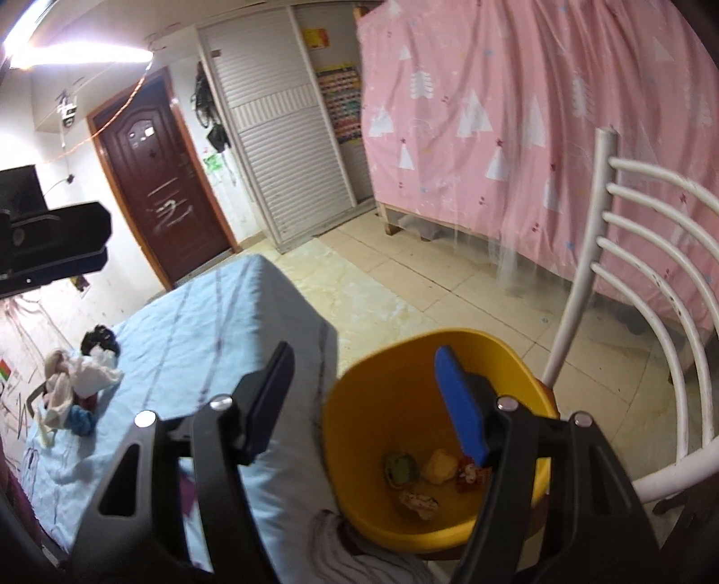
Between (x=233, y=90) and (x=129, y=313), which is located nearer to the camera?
(x=233, y=90)

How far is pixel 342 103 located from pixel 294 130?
0.481m

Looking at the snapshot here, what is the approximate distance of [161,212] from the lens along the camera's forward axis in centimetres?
200.8

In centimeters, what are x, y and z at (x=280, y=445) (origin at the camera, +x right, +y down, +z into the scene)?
(-5.3, 10.2, 14.7)

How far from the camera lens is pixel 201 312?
266 millimetres

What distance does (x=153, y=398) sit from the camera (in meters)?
0.177

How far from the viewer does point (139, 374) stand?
0.687 ft

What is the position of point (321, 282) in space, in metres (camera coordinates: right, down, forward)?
(-0.253, -0.006, 1.657)

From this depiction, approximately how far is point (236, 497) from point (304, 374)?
256 millimetres

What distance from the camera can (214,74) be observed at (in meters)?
1.285

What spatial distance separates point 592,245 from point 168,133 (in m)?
2.881

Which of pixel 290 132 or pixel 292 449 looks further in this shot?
pixel 290 132

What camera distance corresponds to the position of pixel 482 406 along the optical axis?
73 millimetres

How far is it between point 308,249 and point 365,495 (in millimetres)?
1957

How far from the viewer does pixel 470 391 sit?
8.0 centimetres

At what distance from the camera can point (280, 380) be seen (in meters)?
0.090

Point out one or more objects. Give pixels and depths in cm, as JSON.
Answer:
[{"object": "yellow basin", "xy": [405, 346], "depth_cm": 30.7}, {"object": "white chair", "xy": [580, 288], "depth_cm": 29.7}, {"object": "greenish wad", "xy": [400, 467], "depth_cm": 33.6}, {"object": "red wrapper", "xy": [470, 477], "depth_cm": 30.9}, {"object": "blue-clothed table", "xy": [216, 315], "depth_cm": 25.2}]

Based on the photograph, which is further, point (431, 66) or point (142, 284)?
point (142, 284)
